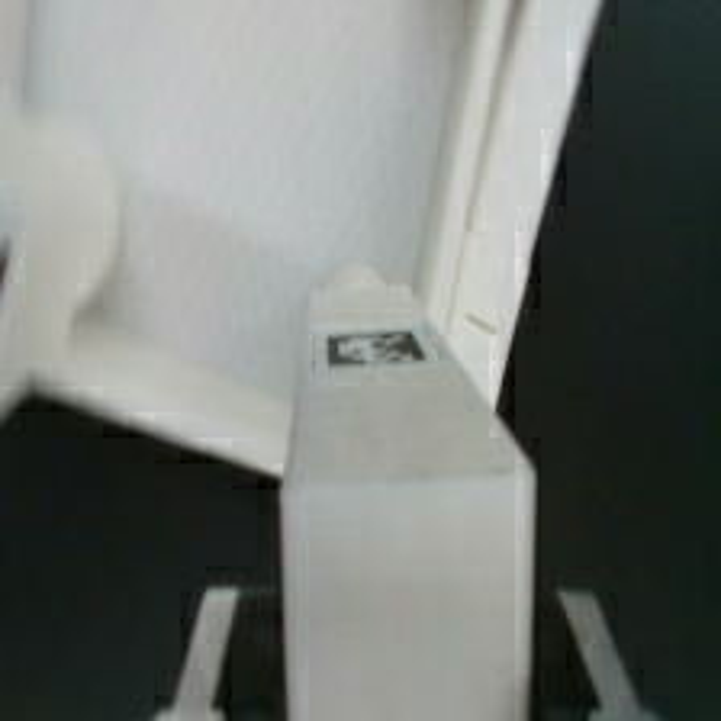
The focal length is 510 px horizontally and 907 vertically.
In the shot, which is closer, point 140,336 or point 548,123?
point 548,123

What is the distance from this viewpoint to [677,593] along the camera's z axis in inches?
8.86

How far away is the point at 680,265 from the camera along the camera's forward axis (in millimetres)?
204

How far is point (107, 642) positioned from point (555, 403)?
0.19 meters

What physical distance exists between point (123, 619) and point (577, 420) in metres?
0.19

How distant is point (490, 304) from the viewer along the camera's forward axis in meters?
0.17

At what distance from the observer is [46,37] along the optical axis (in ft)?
0.57

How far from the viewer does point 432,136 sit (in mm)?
188

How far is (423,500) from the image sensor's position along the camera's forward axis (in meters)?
0.07

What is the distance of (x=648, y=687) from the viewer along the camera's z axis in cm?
23.0

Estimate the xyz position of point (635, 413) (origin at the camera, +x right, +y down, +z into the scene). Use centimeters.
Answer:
(11.2, 1.4, 21.2)

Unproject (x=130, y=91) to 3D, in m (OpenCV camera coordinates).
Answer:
(-0.082, -0.052, 0.178)

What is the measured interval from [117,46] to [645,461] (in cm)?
22.4

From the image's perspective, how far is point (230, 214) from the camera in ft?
0.61

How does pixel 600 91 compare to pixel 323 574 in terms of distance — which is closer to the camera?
pixel 323 574

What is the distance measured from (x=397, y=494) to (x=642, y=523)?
194mm

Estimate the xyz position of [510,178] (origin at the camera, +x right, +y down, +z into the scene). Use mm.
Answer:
(47, -32, 165)

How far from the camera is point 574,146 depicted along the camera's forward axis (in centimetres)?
19.4

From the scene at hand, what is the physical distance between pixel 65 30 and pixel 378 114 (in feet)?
0.36

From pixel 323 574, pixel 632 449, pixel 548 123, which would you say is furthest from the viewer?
pixel 632 449

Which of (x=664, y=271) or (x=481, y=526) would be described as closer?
(x=481, y=526)

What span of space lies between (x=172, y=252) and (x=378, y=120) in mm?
80

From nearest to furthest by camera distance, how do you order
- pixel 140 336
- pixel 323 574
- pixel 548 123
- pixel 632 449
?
pixel 323 574 → pixel 548 123 → pixel 140 336 → pixel 632 449
